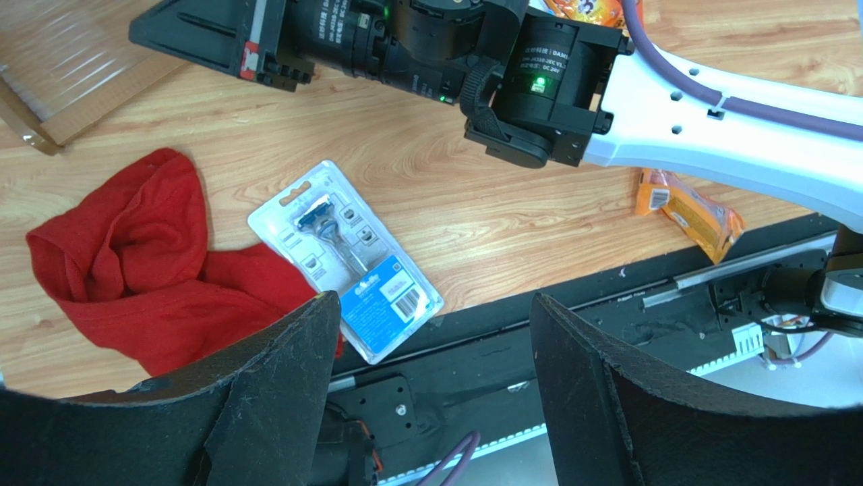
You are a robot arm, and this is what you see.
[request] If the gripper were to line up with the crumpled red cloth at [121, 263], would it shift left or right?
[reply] left
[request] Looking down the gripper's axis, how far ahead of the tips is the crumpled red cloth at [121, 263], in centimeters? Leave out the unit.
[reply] 14.1
